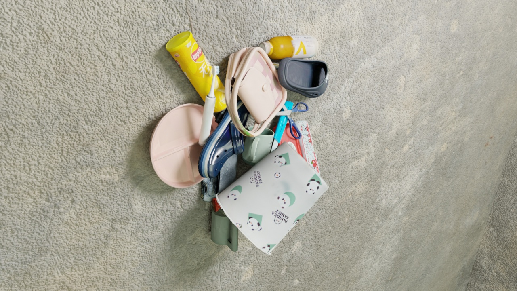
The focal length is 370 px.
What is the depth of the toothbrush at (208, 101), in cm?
94.9
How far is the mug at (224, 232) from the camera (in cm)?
115.6
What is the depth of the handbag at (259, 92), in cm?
98.3
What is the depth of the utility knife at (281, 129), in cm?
115.8
